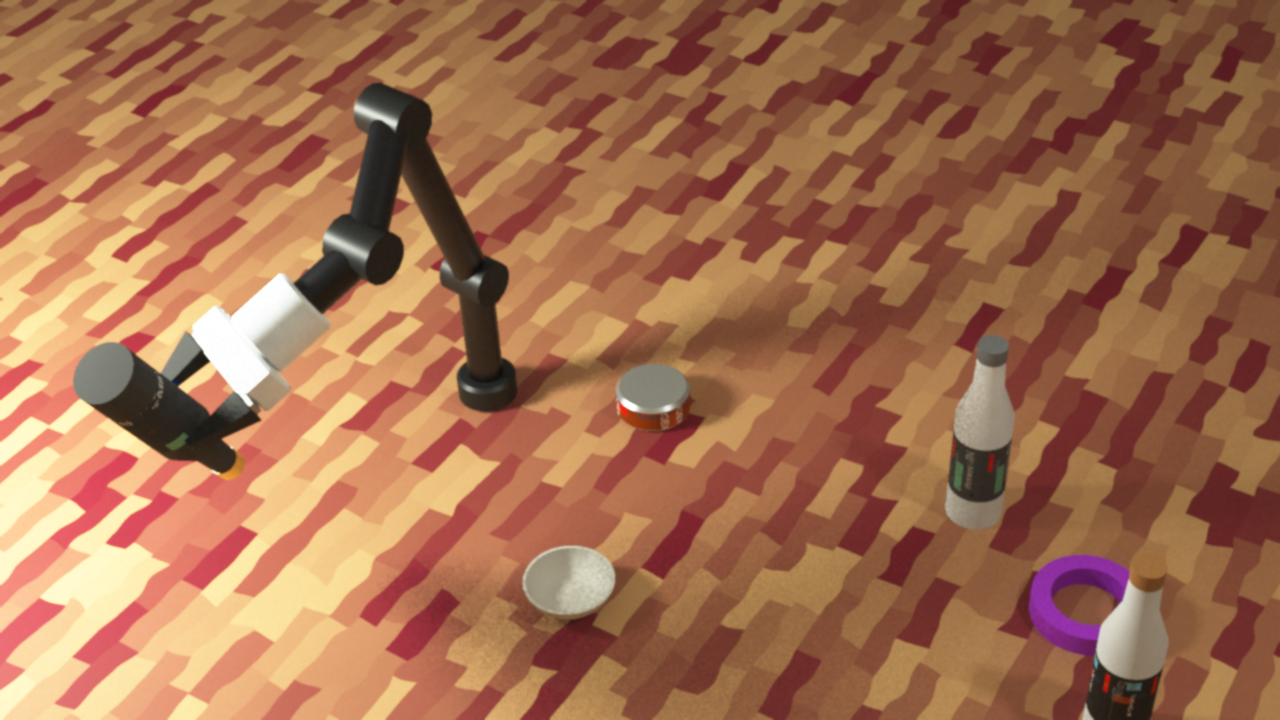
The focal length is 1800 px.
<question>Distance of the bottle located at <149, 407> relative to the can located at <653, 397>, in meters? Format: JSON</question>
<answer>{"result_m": 0.62}</answer>
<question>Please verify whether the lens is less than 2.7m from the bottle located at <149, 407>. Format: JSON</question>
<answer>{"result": true}</answer>
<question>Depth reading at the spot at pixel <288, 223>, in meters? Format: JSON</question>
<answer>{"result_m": 2.37}</answer>
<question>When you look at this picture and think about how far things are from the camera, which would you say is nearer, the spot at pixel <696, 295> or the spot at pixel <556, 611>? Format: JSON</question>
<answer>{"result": "spot at pixel <556, 611>"}</answer>
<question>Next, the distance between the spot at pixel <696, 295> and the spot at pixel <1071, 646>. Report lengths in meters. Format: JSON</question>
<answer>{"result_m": 0.68}</answer>
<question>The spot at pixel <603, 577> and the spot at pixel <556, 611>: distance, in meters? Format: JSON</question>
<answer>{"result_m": 0.06}</answer>
